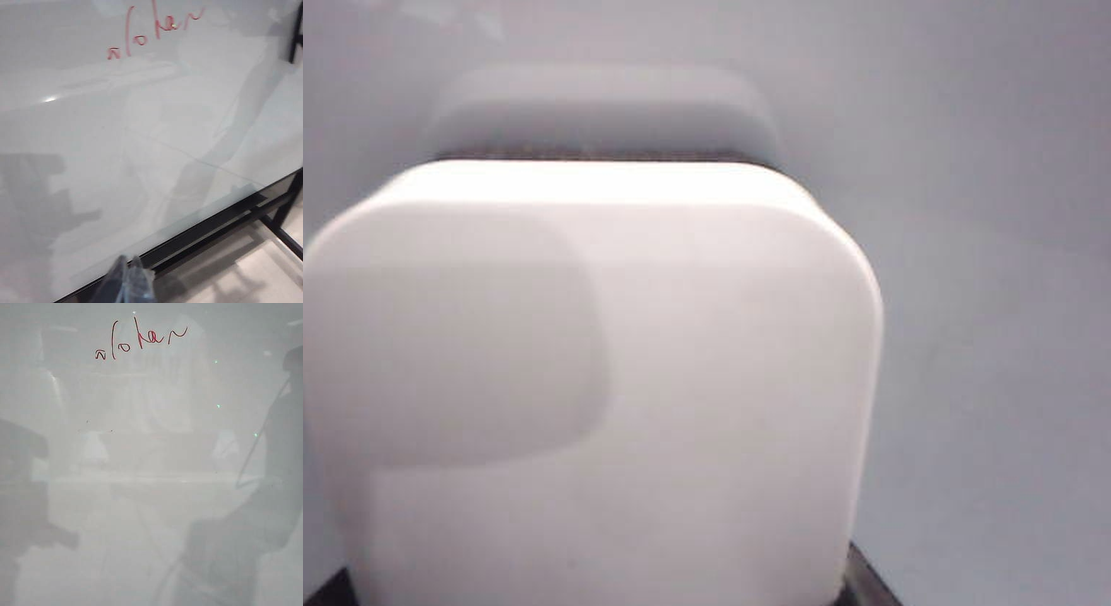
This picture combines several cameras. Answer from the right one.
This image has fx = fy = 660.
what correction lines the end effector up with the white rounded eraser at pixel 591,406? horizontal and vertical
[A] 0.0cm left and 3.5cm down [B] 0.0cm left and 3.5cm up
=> [B] 0.0cm left and 3.5cm up
